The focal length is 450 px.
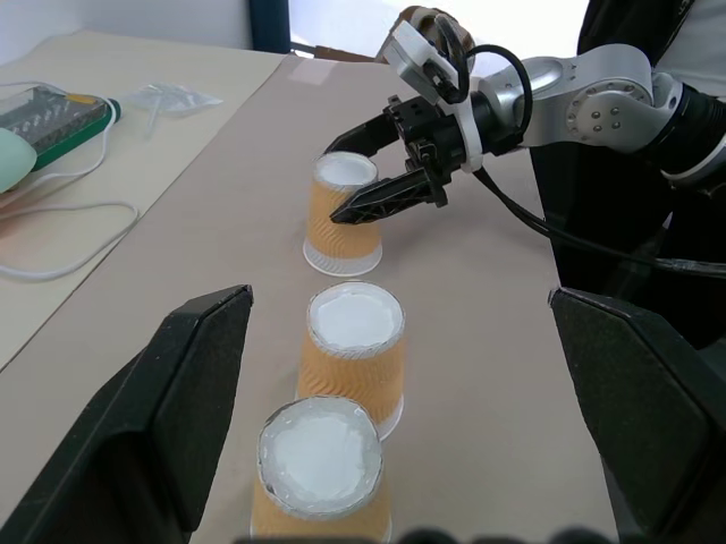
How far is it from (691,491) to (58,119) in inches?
24.37

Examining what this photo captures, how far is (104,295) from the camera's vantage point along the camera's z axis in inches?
13.46

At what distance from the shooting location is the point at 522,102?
1.061 ft

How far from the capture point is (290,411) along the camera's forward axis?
18.2 cm

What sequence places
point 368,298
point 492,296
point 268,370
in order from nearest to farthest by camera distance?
point 368,298 < point 268,370 < point 492,296

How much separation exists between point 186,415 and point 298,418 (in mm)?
120

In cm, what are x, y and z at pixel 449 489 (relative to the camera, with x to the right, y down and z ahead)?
(4.9, 12.3, 25.0)

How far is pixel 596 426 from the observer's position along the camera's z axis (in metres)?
0.08

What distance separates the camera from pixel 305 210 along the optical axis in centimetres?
43.9

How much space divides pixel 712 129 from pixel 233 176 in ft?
1.39

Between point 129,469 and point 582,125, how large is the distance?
357 millimetres

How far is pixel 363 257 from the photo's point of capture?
0.37 meters

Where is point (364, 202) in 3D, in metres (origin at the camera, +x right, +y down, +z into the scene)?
(0.001, -0.052, 0.325)

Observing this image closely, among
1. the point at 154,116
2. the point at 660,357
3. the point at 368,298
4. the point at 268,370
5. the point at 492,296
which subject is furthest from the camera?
the point at 154,116

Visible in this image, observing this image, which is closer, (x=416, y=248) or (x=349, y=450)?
(x=349, y=450)

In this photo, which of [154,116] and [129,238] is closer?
[129,238]

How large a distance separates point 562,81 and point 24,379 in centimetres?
42.1

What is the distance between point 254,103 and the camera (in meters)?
0.61

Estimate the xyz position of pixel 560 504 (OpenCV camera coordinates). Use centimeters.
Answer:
(11.1, 13.0, 24.6)

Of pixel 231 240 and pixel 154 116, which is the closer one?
pixel 231 240

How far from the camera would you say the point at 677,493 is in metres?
0.06

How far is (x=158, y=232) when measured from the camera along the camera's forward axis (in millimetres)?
399

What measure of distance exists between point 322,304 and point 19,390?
0.689ft
